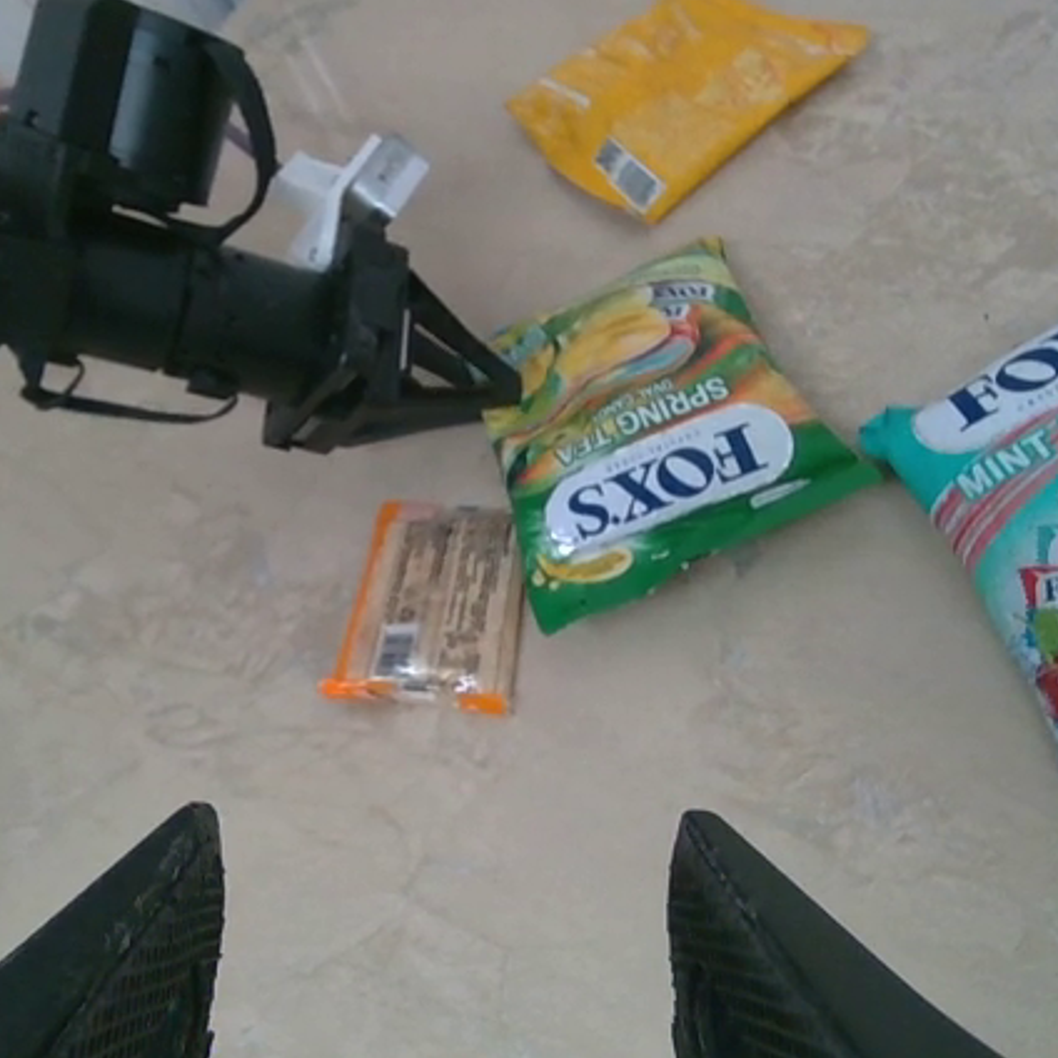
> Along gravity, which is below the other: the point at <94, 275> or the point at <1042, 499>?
point at <1042, 499>
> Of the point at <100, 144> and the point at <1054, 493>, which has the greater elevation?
point at <100, 144>
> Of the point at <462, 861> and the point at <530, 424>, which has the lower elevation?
point at <462, 861>
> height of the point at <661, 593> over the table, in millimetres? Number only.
0
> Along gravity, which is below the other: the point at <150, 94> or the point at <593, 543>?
point at <593, 543>
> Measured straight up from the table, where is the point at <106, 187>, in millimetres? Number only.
186
